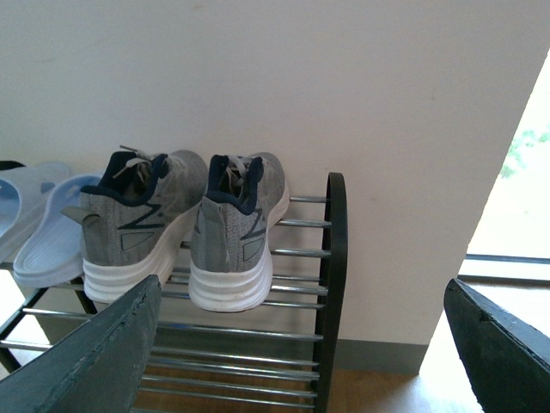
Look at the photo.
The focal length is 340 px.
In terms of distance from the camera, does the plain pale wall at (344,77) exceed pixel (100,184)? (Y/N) Y
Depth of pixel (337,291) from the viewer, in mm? Roughly 396 mm
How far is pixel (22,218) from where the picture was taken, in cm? Roughly 41.5 cm
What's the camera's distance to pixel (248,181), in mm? Roughly 351 mm
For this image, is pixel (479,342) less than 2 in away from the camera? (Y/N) N
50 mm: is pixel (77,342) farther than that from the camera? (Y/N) Y
